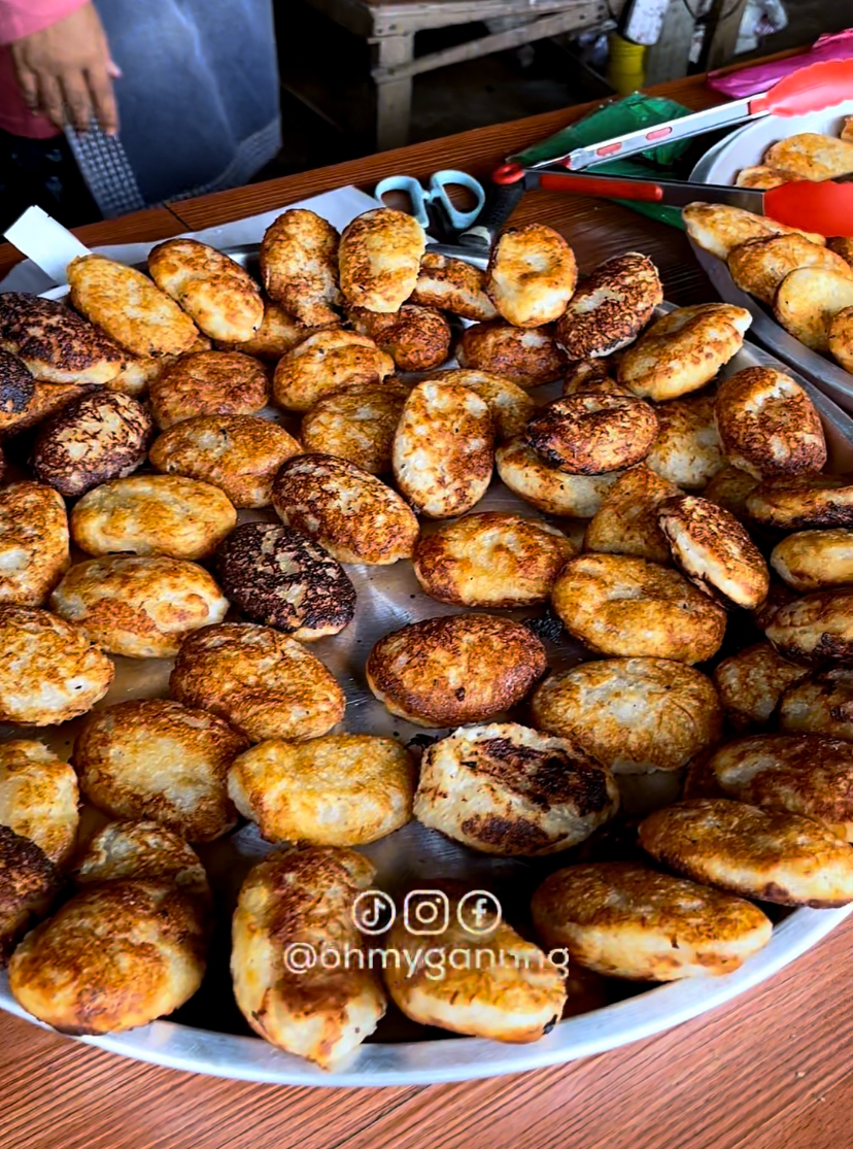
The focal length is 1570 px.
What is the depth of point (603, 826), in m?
0.64
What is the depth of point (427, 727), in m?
0.70
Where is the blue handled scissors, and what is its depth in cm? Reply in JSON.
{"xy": [437, 197], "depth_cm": 99.2}
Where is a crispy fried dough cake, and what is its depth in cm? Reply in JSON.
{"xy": [645, 921], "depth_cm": 58.3}
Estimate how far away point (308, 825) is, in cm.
63.7
